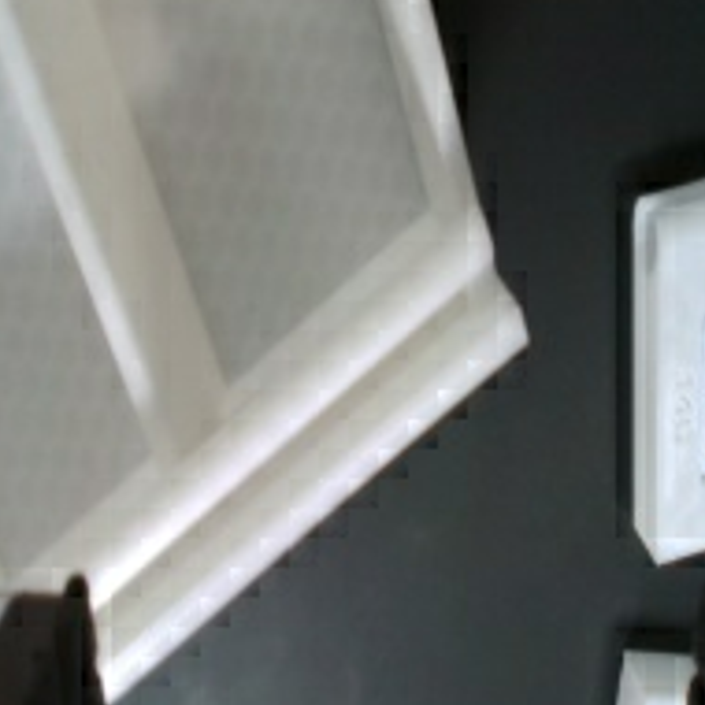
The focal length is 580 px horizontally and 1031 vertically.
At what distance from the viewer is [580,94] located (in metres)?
0.146

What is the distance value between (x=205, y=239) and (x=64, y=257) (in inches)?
1.32

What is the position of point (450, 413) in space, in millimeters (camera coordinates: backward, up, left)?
(-159, -9, -27)

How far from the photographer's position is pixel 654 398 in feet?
0.498

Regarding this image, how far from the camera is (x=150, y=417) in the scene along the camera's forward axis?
0.351 ft

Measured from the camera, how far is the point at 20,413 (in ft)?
0.488

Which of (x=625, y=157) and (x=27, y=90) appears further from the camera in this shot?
(x=625, y=157)

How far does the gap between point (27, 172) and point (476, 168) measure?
108mm

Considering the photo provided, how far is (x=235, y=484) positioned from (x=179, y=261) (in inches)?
2.18

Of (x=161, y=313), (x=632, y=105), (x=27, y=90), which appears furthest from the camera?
(x=632, y=105)

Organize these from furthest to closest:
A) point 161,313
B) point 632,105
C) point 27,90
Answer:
1. point 632,105
2. point 161,313
3. point 27,90

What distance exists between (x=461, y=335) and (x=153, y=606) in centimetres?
5.8

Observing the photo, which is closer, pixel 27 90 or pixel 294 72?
pixel 27 90

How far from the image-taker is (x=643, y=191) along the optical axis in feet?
0.493

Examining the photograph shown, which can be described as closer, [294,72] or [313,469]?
[313,469]

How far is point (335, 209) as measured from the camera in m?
0.145

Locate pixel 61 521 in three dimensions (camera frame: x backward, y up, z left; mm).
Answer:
(-155, -25, 76)

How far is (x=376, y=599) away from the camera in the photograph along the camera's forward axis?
16.7 centimetres

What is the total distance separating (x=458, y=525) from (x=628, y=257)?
0.198ft

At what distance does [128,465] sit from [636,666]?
146 mm

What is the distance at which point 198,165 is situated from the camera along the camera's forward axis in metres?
0.141

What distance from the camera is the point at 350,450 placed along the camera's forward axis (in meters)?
0.096

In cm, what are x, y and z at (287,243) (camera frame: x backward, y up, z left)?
(-14.6, 1.5, 1.6)
